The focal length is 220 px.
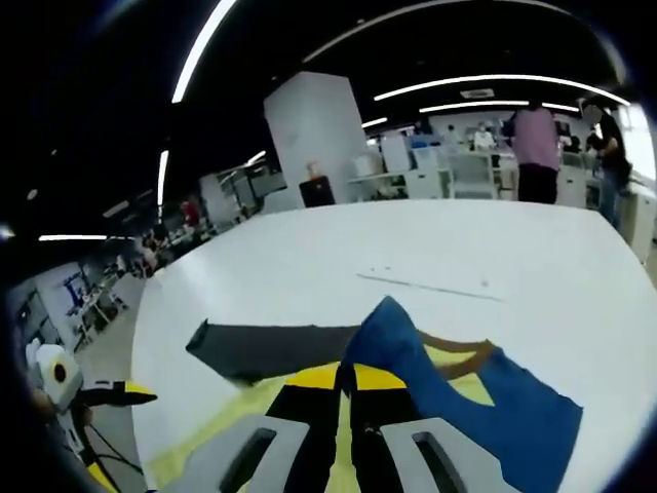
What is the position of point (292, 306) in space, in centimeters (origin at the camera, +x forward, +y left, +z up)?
(42.0, 9.7, -8.5)

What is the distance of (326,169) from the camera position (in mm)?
2672

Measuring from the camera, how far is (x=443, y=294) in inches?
12.99

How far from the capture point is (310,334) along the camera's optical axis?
13.00 inches

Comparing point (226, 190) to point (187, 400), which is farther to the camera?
point (226, 190)

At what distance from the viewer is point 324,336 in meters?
0.32

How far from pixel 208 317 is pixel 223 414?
1.004 feet

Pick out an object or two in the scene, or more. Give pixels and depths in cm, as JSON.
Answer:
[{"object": "blue sleeve", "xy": [452, 401], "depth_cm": 15.8}, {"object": "white pillar", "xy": [313, 139], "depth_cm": 255.3}, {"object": "brown collar", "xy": [462, 357], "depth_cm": 21.0}, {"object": "grey sleeve", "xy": [272, 350], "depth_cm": 31.3}]

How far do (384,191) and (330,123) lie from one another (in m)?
1.28

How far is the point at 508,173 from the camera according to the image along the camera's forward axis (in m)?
1.47

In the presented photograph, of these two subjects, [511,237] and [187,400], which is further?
[511,237]

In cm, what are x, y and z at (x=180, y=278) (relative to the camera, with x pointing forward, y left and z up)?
(84.8, 78.0, -7.3)

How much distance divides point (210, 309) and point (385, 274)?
1.468 feet

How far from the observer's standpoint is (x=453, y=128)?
184.92 inches

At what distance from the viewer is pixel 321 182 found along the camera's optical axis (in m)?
2.66

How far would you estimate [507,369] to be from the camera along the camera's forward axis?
16.8cm

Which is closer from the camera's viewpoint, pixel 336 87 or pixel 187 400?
pixel 187 400

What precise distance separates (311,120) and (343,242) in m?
2.59
